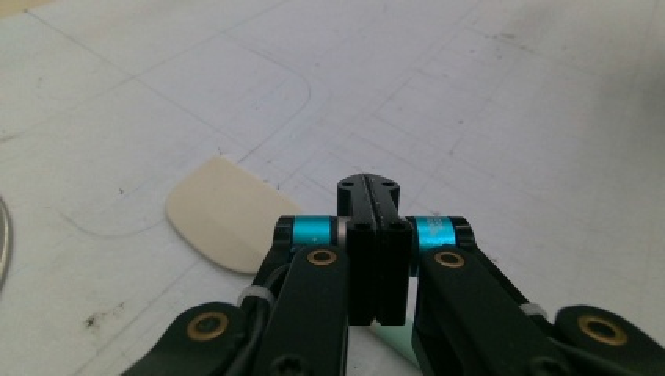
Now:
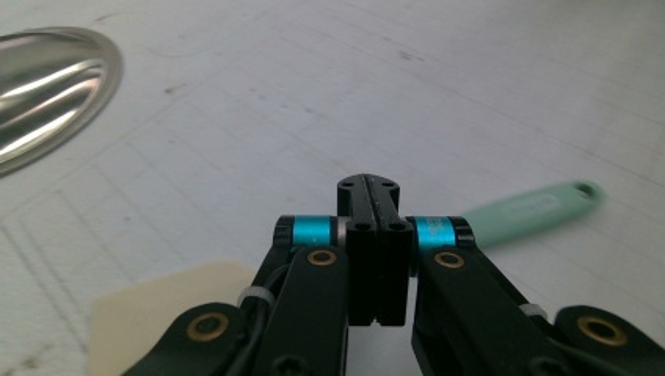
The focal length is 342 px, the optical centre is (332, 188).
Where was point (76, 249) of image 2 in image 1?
out of view
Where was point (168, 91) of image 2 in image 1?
[91, 321]
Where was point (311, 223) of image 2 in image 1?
on the gripper
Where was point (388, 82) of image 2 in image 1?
hidden
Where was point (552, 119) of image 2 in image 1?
out of view
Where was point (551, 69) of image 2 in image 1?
out of view
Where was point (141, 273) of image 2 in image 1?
out of view
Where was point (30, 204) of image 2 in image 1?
out of view
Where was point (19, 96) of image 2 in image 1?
out of view
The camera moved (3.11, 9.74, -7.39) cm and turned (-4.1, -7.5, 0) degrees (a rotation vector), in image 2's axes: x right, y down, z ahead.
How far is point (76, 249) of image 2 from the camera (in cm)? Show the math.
Match in image 1: out of view, so can't triangulate
Depth ≈ 14.9 cm
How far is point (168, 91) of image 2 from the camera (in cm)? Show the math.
Match in image 1: (91, 321)
Lens distortion: small
Without the rotation = (91, 321) rotated by (4.1, 7.5, 0) degrees = (157, 285)
Disparity in y = 285 − 91 = 194 px
Pixels from centre = 285 − 188 = 97 px
Depth = (focal length × move down − pixels from centre × move ahead) / disparity = (342 × 9.74 − 97 × (-7.39)) / 194 = (3331.08 − (-716.83)) / 194 = 4047.91 / 194 = 20.9 cm
